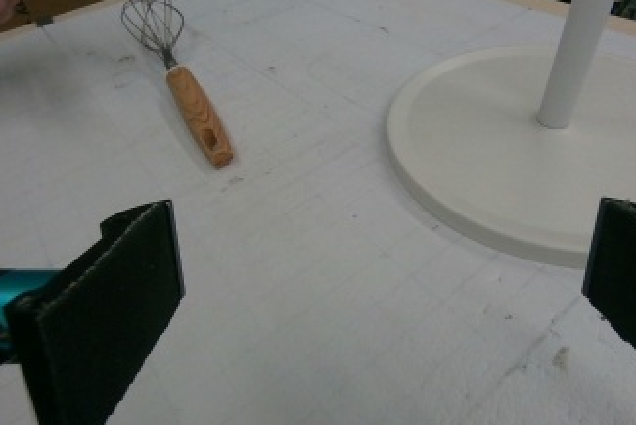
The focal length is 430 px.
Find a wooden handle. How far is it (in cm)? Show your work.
Position in the image: (202, 120)
Endpoints: (186, 123), (214, 109)
Size in pixels = √((214 - 186)² + (123 - 109)²) = 31 px
True size ≈ 2.2 cm
Distance = focal length × true size / size in pixels = 430 × 2.2 / 31 = 30.5 cm
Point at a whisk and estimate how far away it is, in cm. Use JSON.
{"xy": [151, 16], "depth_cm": 49.5}
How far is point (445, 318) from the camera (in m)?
0.19
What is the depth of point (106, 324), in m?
0.07
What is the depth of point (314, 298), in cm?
20.2
